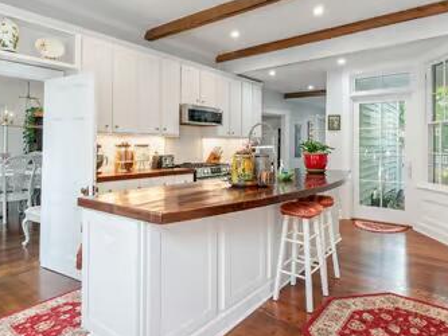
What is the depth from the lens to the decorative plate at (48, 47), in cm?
335.2
